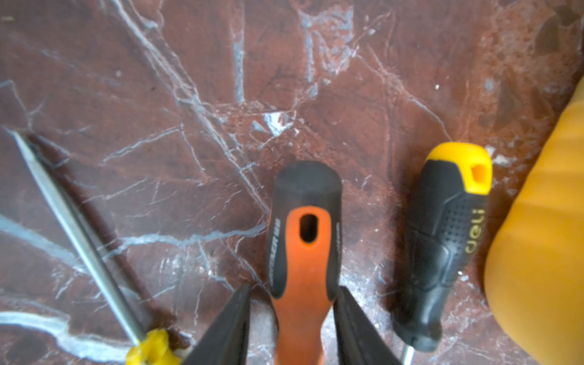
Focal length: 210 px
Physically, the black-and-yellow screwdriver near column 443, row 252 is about 0.09 metres in length.
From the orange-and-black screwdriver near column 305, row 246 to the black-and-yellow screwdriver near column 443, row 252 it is 0.06 metres.
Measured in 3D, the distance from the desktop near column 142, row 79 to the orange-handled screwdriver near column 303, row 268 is 0.09 metres.
